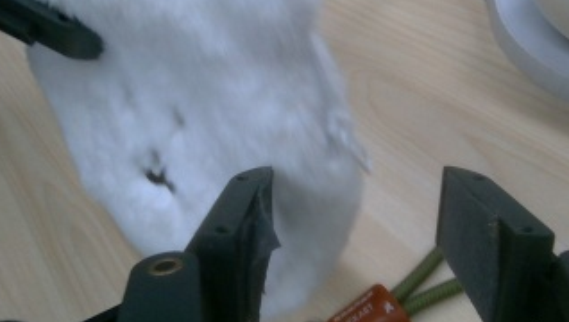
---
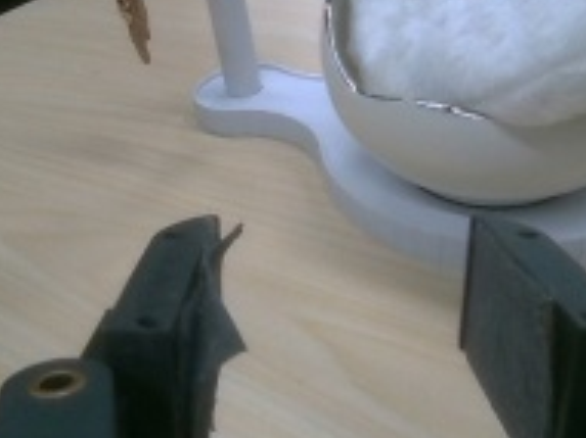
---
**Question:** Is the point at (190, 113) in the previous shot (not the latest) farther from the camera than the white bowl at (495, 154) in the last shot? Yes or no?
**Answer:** no

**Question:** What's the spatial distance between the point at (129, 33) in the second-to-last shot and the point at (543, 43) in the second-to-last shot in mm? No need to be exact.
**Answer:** 206 millimeters

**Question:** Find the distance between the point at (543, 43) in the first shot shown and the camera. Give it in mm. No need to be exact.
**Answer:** 202 millimeters

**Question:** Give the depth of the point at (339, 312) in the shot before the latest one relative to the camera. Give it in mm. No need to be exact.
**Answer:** 179 millimeters

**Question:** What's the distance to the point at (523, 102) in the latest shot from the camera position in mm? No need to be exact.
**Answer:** 189 millimeters

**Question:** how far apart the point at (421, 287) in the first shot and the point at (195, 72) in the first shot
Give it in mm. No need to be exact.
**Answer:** 135 millimeters

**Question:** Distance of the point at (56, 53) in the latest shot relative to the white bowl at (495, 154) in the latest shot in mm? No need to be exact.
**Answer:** 374 millimeters

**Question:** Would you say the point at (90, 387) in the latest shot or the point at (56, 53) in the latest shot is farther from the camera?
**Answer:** the point at (56, 53) in the latest shot

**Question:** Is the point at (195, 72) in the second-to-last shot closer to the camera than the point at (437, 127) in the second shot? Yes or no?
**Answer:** yes

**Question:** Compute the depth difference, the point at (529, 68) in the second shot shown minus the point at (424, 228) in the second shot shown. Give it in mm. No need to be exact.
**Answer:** -71 millimeters

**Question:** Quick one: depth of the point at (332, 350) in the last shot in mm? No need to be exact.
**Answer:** 232 millimeters

